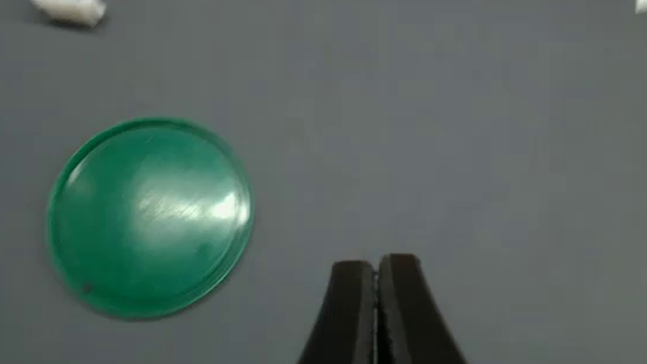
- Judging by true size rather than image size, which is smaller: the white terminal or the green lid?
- The white terminal.
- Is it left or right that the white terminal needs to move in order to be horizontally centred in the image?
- Right.
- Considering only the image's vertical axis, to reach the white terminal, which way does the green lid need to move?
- Up.
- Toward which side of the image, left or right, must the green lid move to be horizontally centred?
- Right.
